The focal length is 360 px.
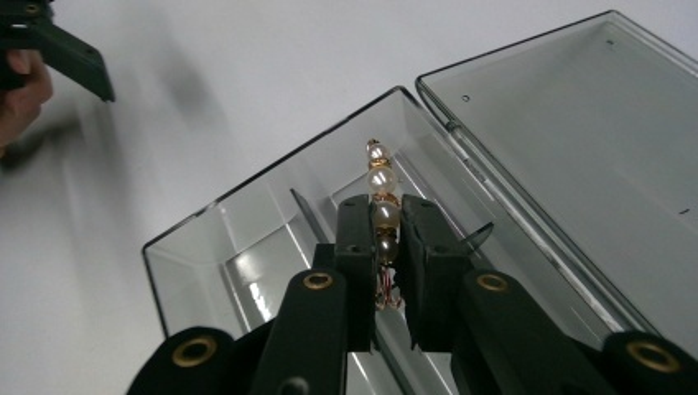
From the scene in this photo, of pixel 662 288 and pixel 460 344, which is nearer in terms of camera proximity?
pixel 460 344

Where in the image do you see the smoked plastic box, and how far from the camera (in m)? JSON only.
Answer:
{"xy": [568, 140], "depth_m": 0.164}

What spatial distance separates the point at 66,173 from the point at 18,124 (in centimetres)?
3.8

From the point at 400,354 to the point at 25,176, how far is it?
0.273 m

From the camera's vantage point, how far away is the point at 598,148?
6.30 inches

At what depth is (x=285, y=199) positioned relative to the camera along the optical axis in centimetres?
16.1

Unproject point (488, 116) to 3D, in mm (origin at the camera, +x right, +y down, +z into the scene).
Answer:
(70, -41, 179)

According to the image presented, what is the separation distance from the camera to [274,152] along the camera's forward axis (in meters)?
0.201

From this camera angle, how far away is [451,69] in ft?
0.640

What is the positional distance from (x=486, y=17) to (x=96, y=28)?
12.06 inches

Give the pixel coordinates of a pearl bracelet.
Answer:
(382, 193)

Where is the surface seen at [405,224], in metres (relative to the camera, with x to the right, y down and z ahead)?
(0.014, 0.007, 0.088)

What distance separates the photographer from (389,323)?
0.149m

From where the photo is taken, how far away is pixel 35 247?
8.47 inches

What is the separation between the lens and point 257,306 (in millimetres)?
165

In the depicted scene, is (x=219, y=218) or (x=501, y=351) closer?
(x=501, y=351)

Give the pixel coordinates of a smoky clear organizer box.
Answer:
(247, 247)

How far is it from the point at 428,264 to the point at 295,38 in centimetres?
20.7

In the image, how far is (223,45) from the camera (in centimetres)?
24.9

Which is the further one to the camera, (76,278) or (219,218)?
(76,278)
